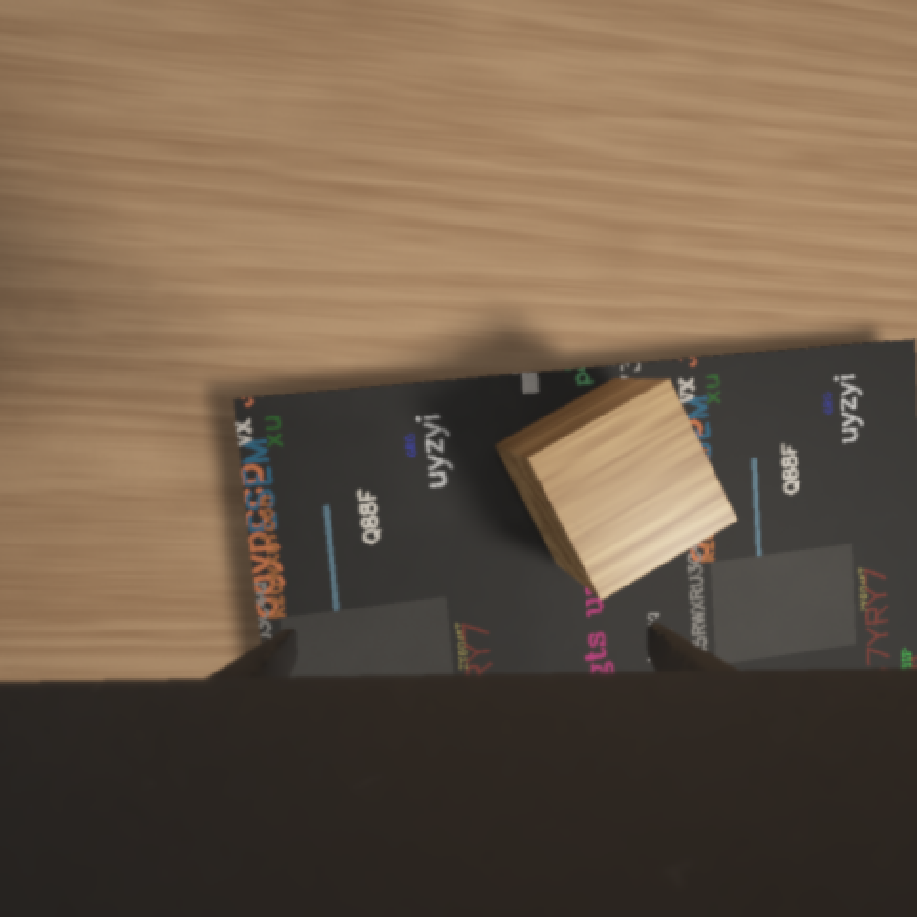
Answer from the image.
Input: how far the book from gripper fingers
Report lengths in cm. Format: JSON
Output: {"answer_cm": 12.0}
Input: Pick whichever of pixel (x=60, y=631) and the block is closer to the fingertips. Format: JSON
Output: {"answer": "block"}
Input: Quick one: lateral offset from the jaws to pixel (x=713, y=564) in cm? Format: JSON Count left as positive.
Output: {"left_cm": -8.0}
